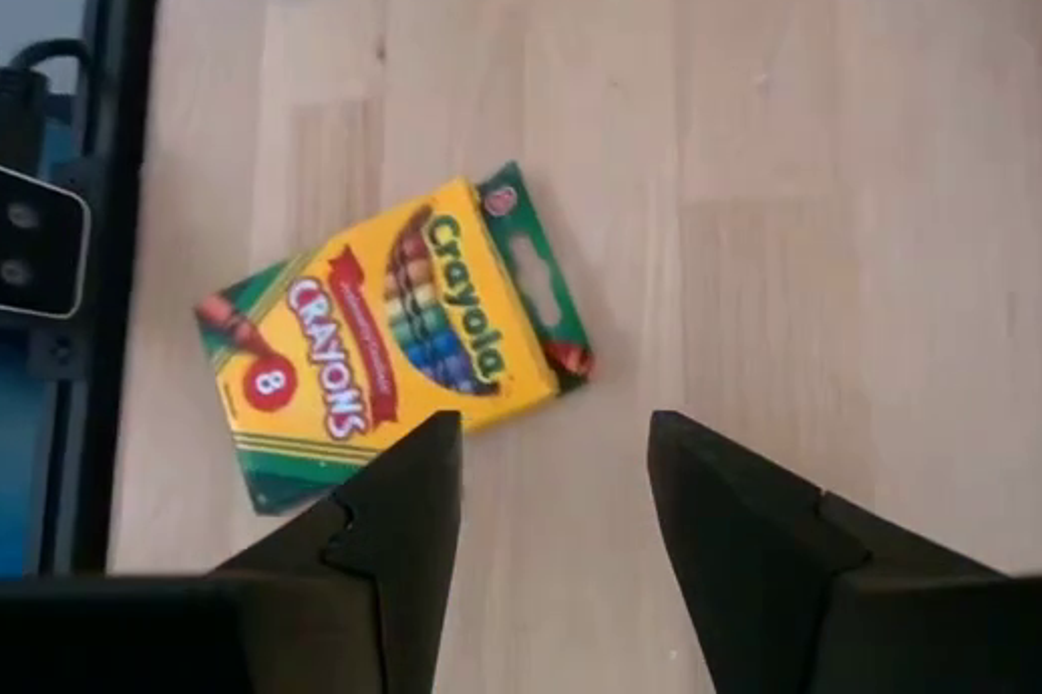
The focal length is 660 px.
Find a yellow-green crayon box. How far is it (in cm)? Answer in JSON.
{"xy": [381, 330], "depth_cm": 19.4}
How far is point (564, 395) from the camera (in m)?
0.190
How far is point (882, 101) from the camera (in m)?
0.181
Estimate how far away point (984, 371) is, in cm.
16.8
